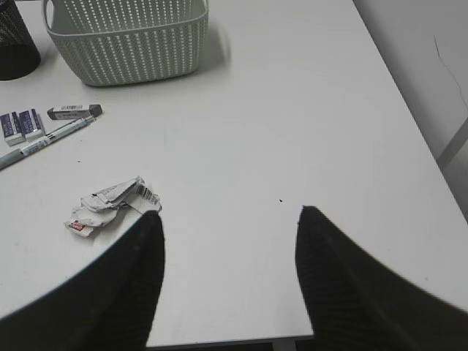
### What's the left-right separation from the fingertips to the paper at x=99, y=208? Tell me briefly.
From here, 5.0 in to the left.

### my fingertips and the pen: how far apart? Answer in a sentence.
That's about 15.3 in.

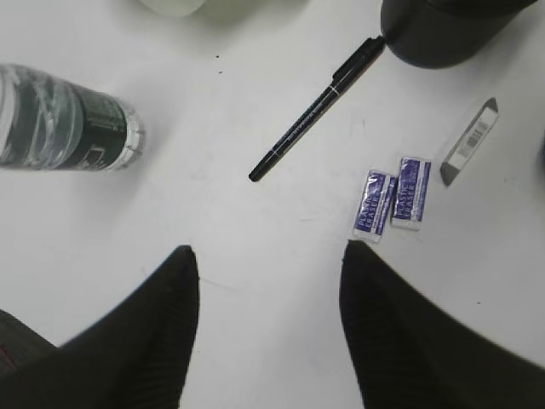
### What's the left-right separation from the fingertips to the black pen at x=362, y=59? Tell me briefly.
From here, 2.9 in to the right.

### my fingertips and the bottle at x=60, y=123: how far apart? Answer in a sentence.
That's about 7.2 in.

